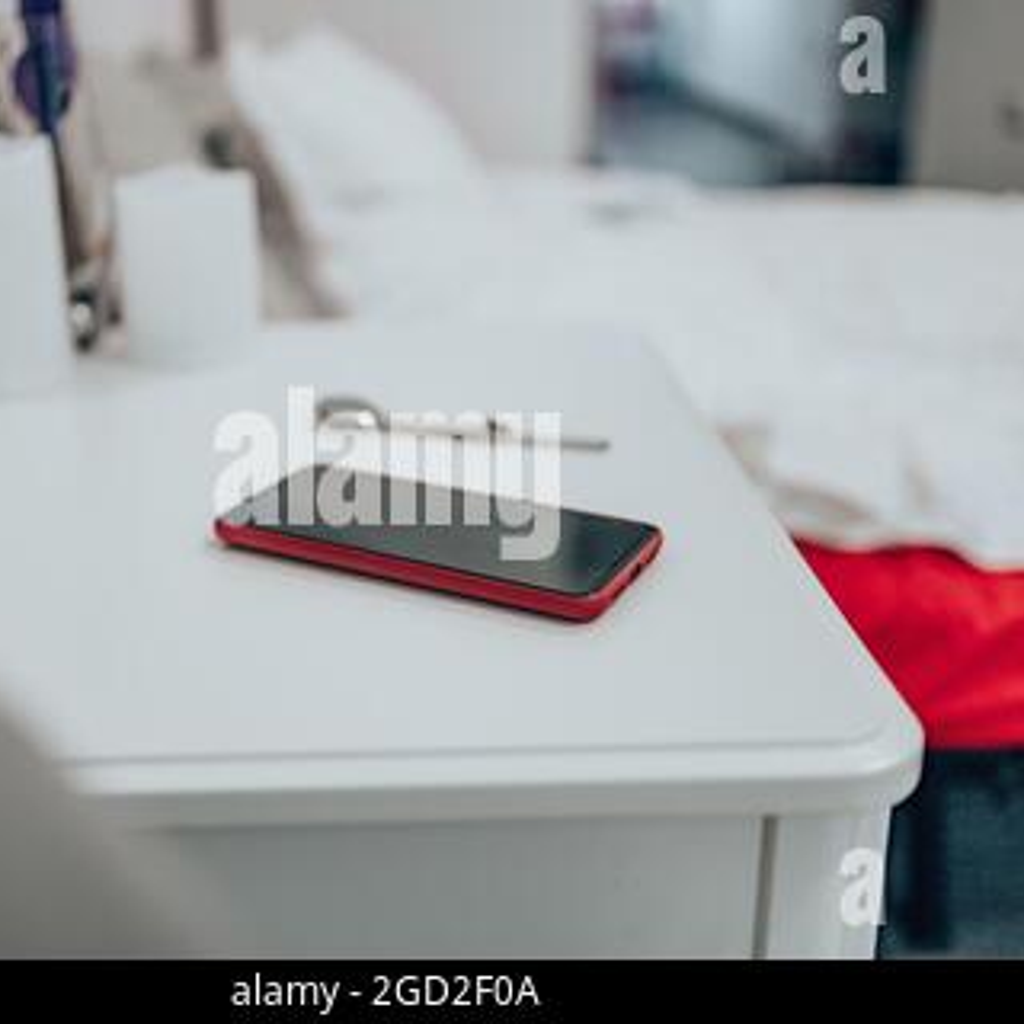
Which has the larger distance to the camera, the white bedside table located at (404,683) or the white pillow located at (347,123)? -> The white pillow.
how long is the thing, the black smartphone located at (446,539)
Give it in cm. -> Approx. 14.3 cm.
